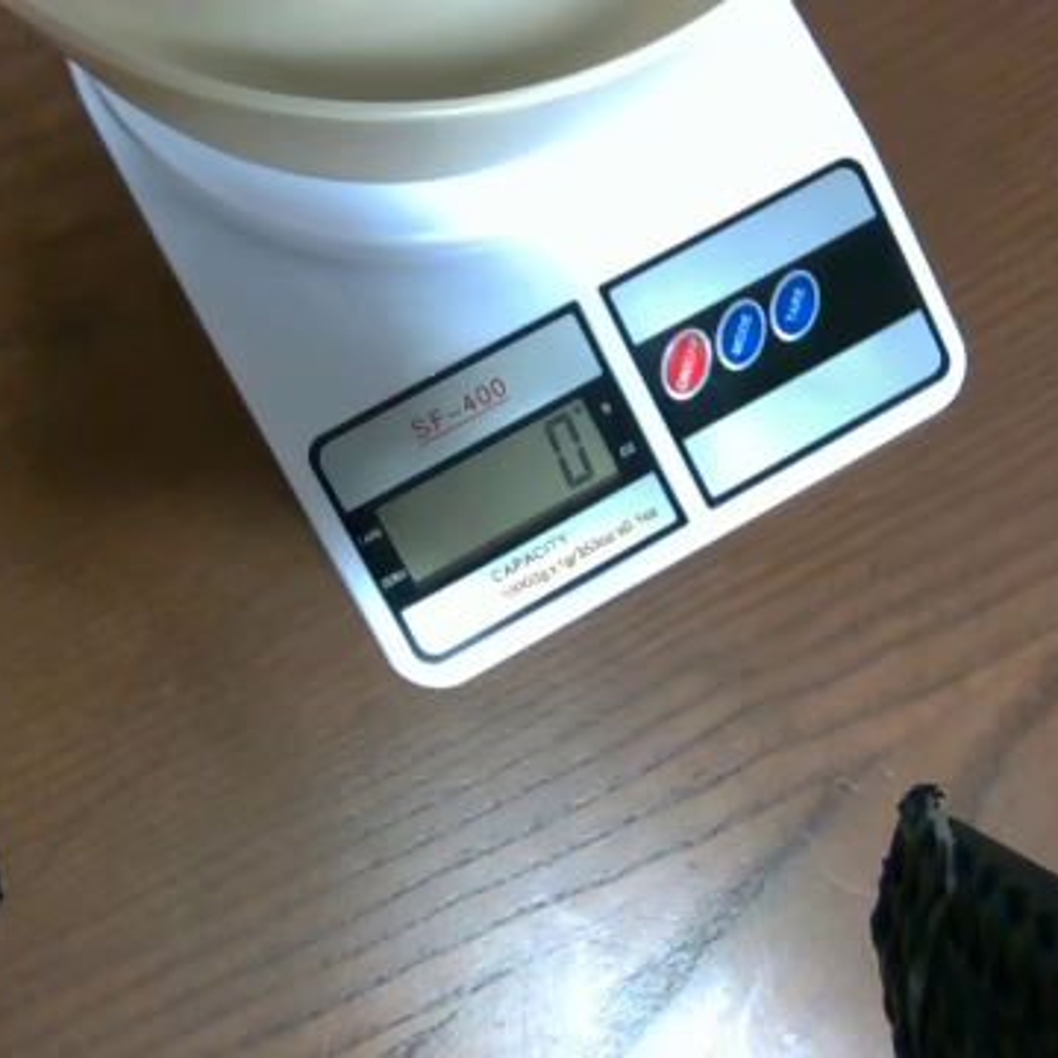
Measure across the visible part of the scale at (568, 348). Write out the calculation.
True span ~ 15.2 cm
Opposite edges: (242, 391), (830, 69)
Span in pixels = sqrt((830 - 242)**2 + (391 - 69)**2) = 670 px
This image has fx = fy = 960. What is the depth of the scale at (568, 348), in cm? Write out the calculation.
Depth = focal length * true span / span in pixels = 960 * 15.2 / 670 = 21.8 cm
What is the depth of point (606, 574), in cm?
21.4
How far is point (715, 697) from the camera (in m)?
0.228
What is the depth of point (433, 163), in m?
0.148
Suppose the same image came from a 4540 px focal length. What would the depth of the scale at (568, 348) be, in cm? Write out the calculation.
Depth = focal length * true span / span in pixels = 4540 * 15.2 / 670 = 103.0 cm
